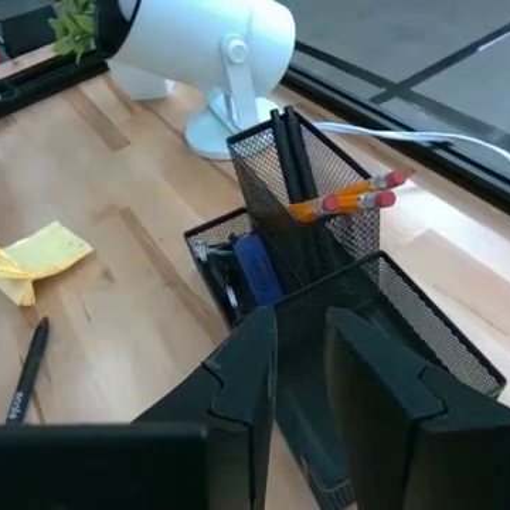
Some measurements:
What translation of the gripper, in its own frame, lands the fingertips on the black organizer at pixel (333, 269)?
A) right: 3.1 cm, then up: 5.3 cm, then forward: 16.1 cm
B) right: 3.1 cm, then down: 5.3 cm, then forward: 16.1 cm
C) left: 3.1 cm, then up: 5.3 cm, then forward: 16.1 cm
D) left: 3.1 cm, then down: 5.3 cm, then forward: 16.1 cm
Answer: B
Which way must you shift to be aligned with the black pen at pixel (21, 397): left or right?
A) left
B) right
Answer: A
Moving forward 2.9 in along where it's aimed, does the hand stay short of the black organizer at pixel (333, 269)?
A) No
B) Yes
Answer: B
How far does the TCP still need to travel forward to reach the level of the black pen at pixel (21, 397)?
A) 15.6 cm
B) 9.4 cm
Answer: A
